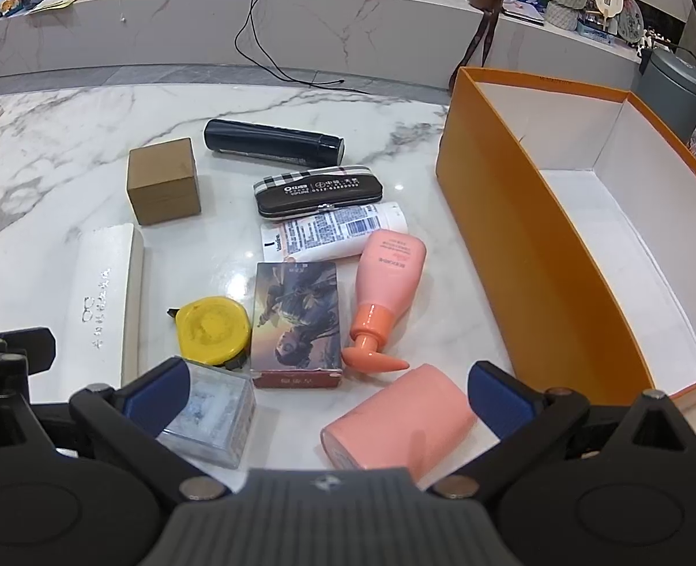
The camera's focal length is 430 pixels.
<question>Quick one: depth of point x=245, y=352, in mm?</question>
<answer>Its depth is about 271 millimetres.</answer>
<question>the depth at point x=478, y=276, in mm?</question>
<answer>Roughly 332 millimetres.</answer>
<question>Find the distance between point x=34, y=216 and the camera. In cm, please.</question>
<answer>34.1 centimetres.</answer>
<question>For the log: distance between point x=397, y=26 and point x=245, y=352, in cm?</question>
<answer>Around 123.6 centimetres.</answer>
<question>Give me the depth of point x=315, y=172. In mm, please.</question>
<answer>363 millimetres from the camera.</answer>
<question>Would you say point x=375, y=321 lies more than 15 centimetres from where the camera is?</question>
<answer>yep</answer>
